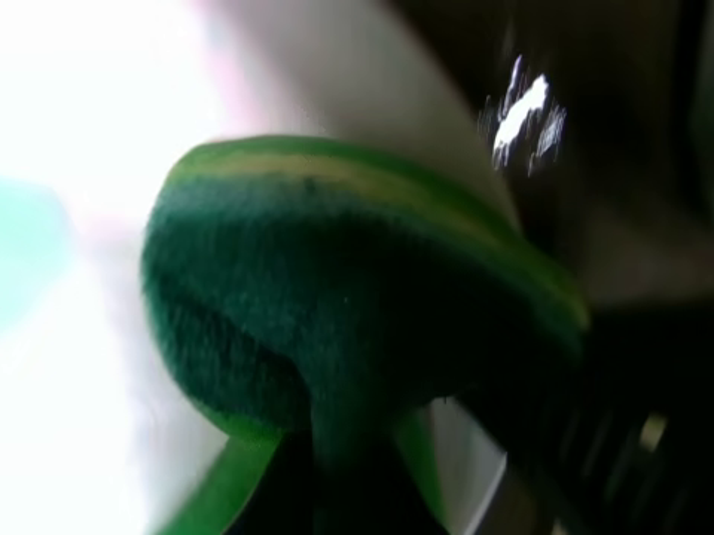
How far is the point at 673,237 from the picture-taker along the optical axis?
0.14 m

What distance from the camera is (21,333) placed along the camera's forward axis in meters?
0.08

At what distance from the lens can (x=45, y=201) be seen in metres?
0.07

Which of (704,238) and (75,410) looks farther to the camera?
(704,238)

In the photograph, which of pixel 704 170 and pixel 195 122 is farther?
pixel 704 170

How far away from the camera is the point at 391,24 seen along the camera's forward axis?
88 mm

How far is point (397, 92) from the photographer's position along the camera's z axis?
0.09 metres

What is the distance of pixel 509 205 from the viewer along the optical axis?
11.3 centimetres

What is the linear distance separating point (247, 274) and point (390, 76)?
0.150 ft

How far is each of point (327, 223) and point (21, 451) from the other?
0.07m

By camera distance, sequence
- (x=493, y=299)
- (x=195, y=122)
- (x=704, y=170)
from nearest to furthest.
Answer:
1. (x=195, y=122)
2. (x=493, y=299)
3. (x=704, y=170)

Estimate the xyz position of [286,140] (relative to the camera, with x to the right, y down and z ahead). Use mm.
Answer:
(-12, -22, 84)

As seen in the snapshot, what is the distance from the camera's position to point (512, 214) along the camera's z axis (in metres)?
0.11

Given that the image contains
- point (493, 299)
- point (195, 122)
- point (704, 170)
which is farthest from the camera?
point (704, 170)

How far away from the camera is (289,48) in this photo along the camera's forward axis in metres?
0.08

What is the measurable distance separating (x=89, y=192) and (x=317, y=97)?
0.04 m

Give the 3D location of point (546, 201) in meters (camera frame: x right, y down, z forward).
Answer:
(0.046, -0.016, 0.118)

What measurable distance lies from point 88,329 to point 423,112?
0.07 m

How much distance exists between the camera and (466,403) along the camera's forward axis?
105mm

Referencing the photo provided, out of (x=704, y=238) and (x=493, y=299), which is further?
(x=704, y=238)

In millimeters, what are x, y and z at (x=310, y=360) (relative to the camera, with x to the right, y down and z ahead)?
(-9, 18, 94)

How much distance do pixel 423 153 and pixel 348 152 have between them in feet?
0.06

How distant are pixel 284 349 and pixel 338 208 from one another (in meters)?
0.03
